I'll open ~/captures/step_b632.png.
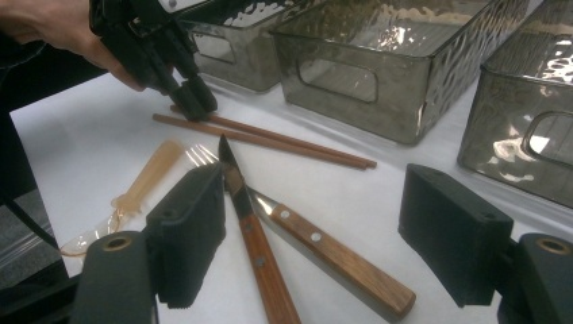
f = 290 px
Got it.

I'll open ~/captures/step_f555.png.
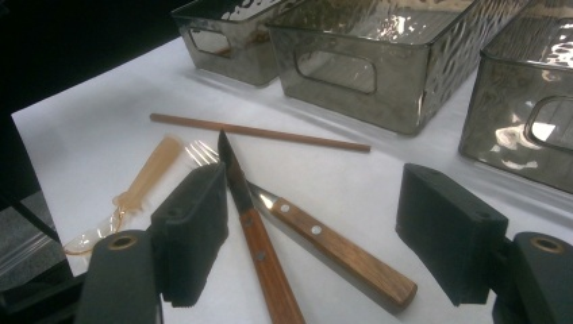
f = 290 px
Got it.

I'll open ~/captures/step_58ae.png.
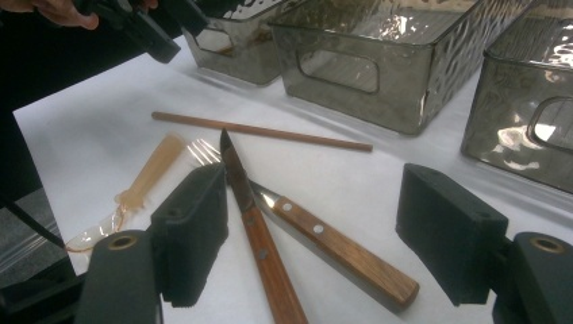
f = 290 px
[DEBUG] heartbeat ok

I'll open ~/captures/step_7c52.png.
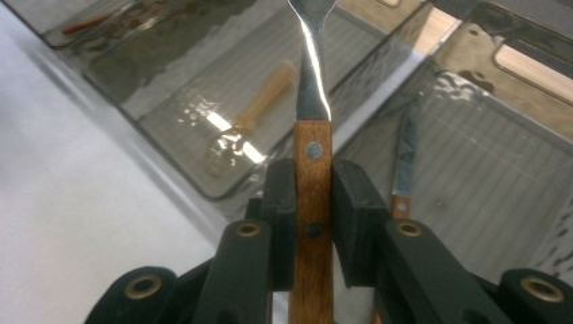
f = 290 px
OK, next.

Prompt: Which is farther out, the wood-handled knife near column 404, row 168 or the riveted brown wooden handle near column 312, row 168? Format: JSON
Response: {"value": "wood-handled knife"}

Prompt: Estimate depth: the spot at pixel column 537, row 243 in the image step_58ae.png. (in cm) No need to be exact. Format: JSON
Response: {"value_cm": 6}

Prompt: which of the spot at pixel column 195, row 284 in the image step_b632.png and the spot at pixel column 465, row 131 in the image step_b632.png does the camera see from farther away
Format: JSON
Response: {"value": "spot at pixel column 465, row 131 in the image step_b632.png"}

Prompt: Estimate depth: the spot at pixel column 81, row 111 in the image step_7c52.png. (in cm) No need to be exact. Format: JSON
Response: {"value_cm": 29}

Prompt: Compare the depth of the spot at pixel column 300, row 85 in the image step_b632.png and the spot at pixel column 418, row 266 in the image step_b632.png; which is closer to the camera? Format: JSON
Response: {"value": "spot at pixel column 418, row 266 in the image step_b632.png"}

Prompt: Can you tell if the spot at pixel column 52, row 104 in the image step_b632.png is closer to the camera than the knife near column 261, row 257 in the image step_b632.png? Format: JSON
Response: {"value": false}

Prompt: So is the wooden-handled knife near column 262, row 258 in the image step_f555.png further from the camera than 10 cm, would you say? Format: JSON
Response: {"value": true}

